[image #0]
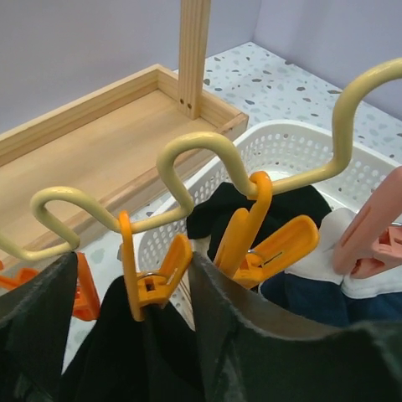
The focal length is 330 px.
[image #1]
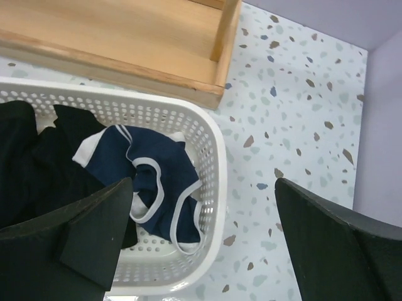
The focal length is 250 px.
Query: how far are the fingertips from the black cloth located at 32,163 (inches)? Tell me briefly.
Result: Something like 9.1 inches.
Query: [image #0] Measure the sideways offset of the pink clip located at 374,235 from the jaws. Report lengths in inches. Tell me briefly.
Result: 3.5 inches right, approximately.
